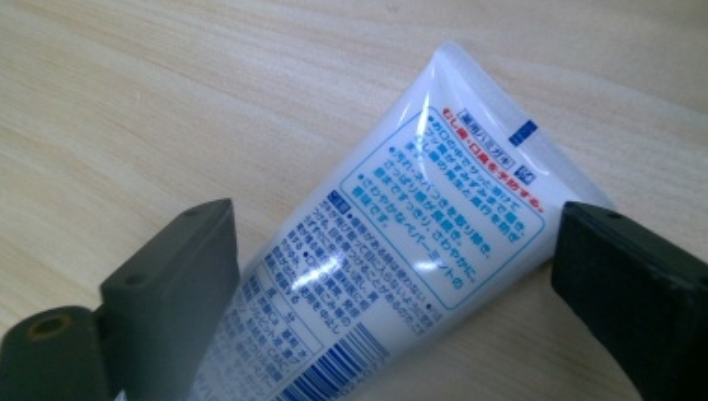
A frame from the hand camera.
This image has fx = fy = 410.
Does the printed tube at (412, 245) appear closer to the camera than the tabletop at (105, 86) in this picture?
Yes
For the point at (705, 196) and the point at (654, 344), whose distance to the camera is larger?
The point at (705, 196)
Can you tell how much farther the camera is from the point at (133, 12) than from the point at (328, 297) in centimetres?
About 4.8 cm
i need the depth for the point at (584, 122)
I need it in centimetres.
About 10.8 cm
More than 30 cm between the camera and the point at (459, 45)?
No
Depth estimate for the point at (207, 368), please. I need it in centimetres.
About 9.0 cm
